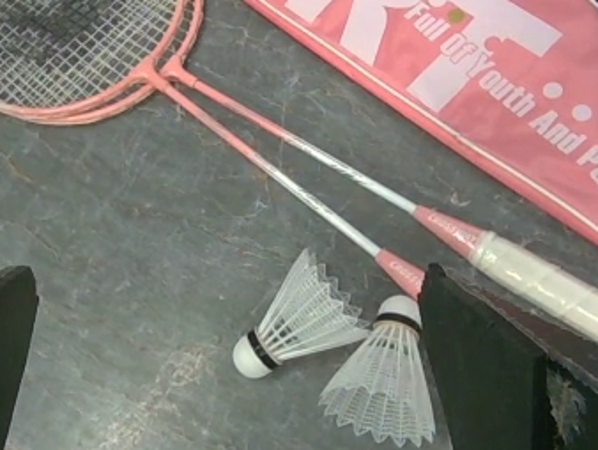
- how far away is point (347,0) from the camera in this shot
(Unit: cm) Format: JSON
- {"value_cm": 51.0}
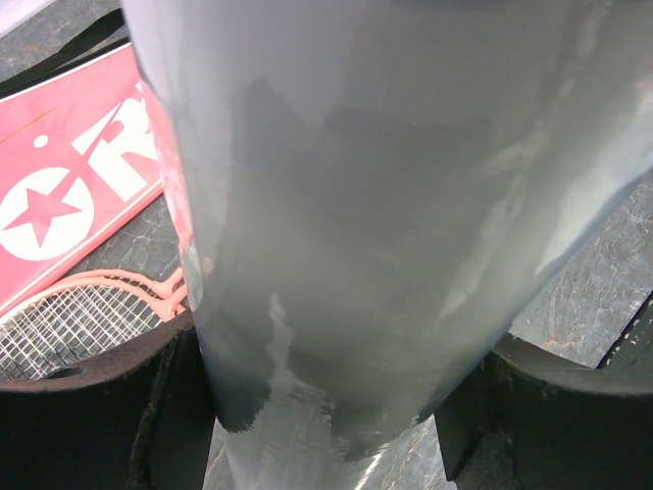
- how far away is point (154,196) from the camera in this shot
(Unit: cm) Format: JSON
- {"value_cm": 38.8}
